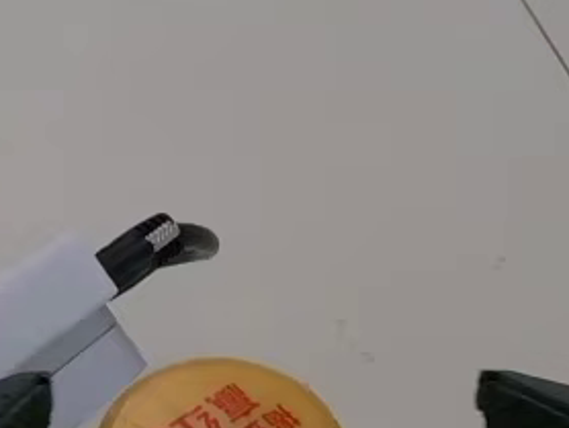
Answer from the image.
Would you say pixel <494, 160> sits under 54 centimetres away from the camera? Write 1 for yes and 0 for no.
1
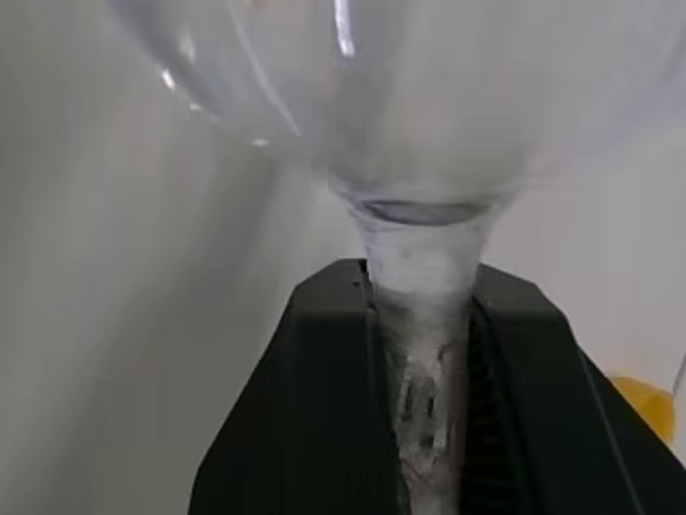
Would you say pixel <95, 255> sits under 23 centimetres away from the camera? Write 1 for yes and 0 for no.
1
